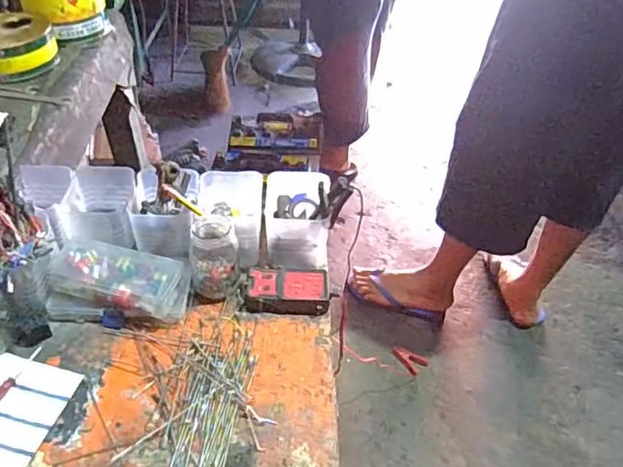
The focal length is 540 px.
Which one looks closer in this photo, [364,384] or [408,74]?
[364,384]

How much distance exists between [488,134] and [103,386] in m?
0.785

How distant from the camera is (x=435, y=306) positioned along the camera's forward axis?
1.273 meters

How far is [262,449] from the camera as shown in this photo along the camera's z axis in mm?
565

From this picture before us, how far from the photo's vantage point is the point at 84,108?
3.251 ft

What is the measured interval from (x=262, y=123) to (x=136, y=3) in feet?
2.720

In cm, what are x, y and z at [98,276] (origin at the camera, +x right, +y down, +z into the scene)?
(-26.8, 5.5, 67.1)

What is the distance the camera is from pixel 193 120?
1.895m

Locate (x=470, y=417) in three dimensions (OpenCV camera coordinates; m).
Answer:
(0.334, 0.390, 1.166)

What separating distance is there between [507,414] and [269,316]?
72.4cm

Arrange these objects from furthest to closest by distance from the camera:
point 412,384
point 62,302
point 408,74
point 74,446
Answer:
1. point 408,74
2. point 412,384
3. point 62,302
4. point 74,446

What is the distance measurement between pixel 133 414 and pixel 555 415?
91.5 centimetres

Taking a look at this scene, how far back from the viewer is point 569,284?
148.8 centimetres

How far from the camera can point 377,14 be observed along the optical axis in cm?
132.5

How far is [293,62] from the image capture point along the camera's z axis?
2202 mm

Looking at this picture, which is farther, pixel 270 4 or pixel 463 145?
pixel 270 4

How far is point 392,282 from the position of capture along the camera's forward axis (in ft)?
4.355

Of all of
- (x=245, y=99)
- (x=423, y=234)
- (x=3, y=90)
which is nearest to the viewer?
(x=3, y=90)

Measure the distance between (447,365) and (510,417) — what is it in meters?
0.168

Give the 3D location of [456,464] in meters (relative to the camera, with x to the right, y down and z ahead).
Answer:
(0.277, 0.442, 1.056)

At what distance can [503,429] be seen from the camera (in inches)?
45.62

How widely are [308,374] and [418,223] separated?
100.9 centimetres

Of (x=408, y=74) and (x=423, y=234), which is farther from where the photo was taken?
(x=408, y=74)
